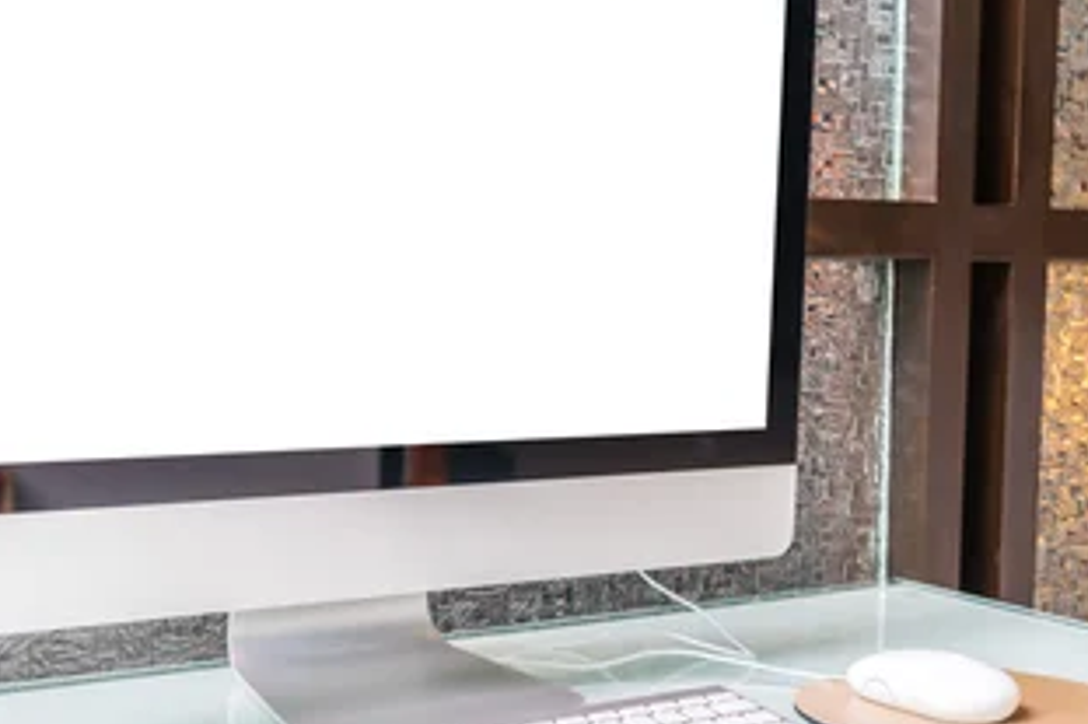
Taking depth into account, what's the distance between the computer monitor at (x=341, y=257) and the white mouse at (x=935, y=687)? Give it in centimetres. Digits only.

38.0

